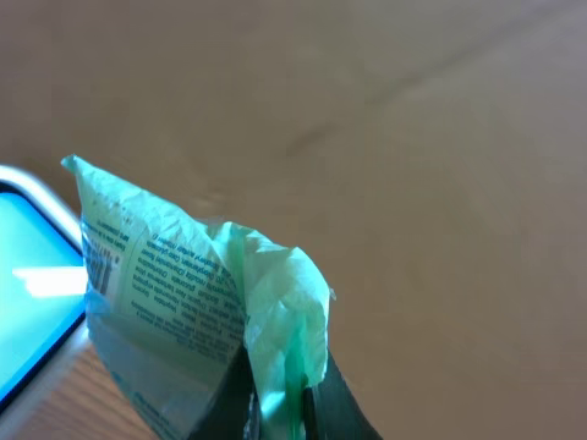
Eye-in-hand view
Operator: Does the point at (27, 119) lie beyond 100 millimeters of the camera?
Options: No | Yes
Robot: Yes
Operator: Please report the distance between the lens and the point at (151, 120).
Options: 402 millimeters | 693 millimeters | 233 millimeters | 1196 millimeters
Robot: 233 millimeters
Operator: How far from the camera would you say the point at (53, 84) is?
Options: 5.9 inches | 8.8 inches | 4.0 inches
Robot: 8.8 inches
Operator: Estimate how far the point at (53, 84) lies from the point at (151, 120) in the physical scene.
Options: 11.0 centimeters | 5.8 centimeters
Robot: 5.8 centimeters
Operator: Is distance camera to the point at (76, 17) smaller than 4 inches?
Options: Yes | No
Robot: No
